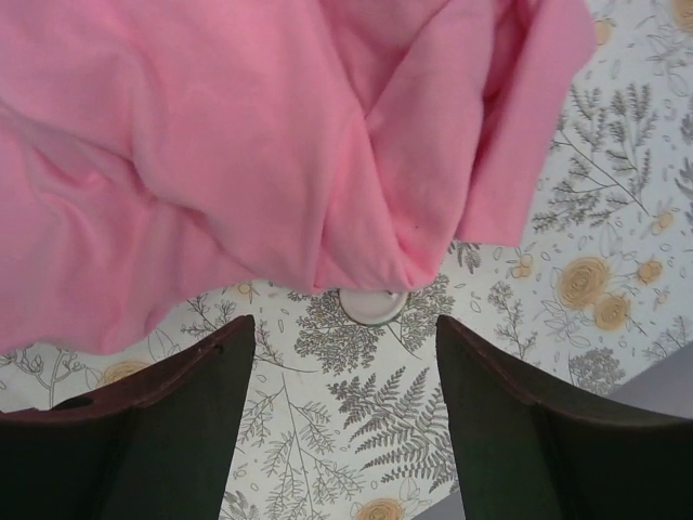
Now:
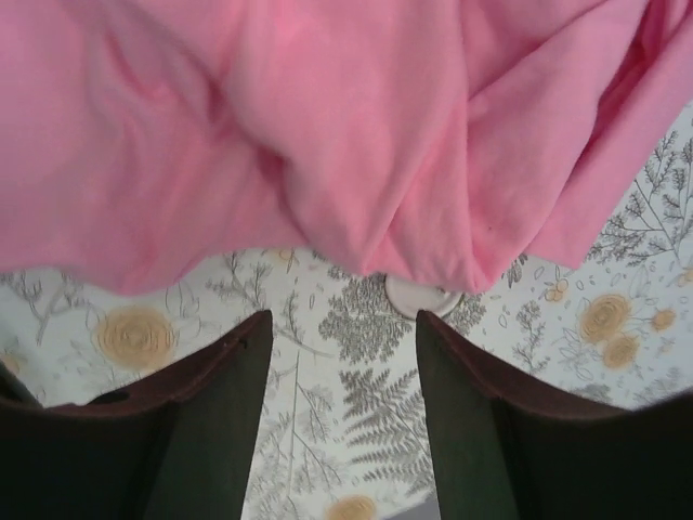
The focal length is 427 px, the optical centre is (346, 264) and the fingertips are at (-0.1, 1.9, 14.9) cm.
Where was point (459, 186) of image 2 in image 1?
[373, 196]
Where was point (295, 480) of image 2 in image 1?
[314, 492]
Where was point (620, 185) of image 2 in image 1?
[536, 158]
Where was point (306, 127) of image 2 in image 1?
[214, 179]
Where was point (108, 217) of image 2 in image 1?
[75, 290]
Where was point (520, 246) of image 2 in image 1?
[446, 237]
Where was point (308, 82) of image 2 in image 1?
[206, 141]
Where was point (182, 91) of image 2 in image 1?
[105, 173]
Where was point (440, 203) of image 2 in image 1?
[360, 214]
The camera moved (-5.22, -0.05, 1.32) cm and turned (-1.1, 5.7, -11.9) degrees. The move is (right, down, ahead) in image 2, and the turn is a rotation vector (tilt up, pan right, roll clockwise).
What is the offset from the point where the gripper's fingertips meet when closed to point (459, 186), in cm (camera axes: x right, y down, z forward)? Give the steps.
Same point in image 1: (373, 196)
Lens distortion: small
With the camera's turn undone = (373, 196) rotated by (1.1, -5.7, 11.9) degrees = (345, 190)
Disparity in x = 345 - 459 = -114 px
Pixels from centre = 345 - 346 = -1 px
Depth = (focal length * move right - pixels from centre * move ahead) / disparity = (427 * (-5.22) - (-1) * 1.32) / (-114) = (-2228.94 - (-1.32)) / (-114) = -2227.62 / (-114) = 19.5 cm
Right of the camera = (x - centre x) * depth / focal length = (459 - 346) * 19.5 / 427 = 5.2 cm
Down from the camera = (y - centre y) * depth / focal length = (186 - 264) * 19.5 / 427 = -3.6 cm
Offset = (right, down, depth) - fingertips = (5.2, -3.6, 19.5) - (-0.1, 1.9, 14.9) = (5.3, -5.5, 4.6) cm
Between the fingers? no
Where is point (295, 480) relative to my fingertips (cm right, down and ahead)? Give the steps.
Same point in image 1: (314, 492)
Lens distortion: small
With the camera's turn undone = (314, 492) rotated by (1.1, -5.7, 11.9) degrees = (225, 470)
Disparity in x = 225 - 295 = -70 px
Pixels from centre = 225 - 346 = -121 px
Depth = (focal length * move right - pixels from centre * move ahead) / disparity = (427 * (-5.22) - (-121) * 1.32) / (-70) = (-2228.94 - (-159.72)) / (-70) = -2069.22 / (-70) = 29.6 cm
Right of the camera = (x - centre x) * depth / focal length = (295 - 346) * 29.6 / 427 = -3.5 cm
Down from the camera = (y - centre y) * depth / focal length = (480 - 264) * 29.6 / 427 = 15.0 cm
Offset = (right, down, depth) - fingertips = (-3.5, 15.0, 29.6) - (-0.1, 1.9, 14.9) = (-3.4, 13.1, 14.7) cm
Between the fingers? no
